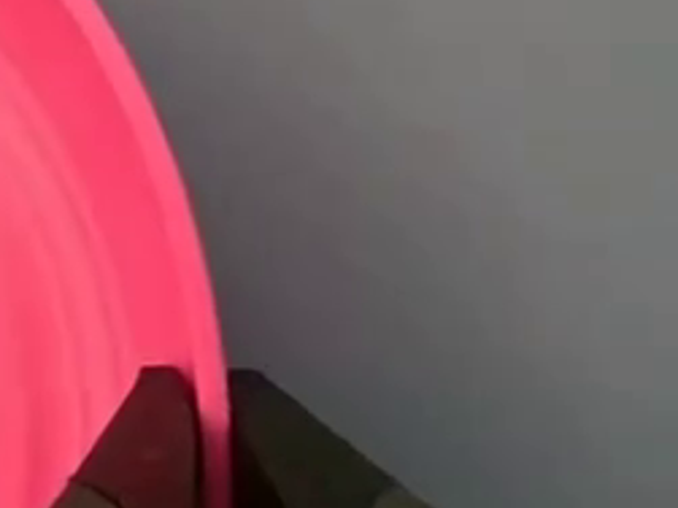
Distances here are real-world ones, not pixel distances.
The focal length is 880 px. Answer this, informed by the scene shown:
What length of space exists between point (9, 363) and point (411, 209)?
0.059 meters

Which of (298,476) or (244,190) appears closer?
(298,476)

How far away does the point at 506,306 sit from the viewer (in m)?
0.117

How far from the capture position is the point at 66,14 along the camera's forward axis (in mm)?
99

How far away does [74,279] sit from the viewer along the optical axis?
4.53 inches

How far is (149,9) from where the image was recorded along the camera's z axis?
125 mm

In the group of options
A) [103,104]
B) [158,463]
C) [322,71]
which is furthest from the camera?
[322,71]

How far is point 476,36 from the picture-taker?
12.0 centimetres

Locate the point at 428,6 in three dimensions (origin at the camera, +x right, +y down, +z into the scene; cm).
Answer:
(1.1, -3.2, 12.1)

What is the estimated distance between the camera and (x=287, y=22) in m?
0.123

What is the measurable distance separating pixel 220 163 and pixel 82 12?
0.107 feet

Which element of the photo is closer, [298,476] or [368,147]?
[298,476]

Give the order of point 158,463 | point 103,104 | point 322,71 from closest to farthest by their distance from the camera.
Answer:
1. point 158,463
2. point 103,104
3. point 322,71

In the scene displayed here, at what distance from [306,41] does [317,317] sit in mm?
38

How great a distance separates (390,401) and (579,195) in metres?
0.035

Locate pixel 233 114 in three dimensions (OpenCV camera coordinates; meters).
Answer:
(-0.015, -0.019, 0.123)

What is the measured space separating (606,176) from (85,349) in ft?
0.227

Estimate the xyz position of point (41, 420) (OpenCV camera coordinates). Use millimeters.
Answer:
(-41, 23, 116)

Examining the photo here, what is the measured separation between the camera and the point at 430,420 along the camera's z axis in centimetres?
11.7

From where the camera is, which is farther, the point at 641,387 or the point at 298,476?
the point at 641,387

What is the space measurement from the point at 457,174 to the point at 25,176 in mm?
58

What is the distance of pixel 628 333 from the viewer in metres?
0.116

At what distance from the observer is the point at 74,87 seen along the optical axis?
4.23 inches
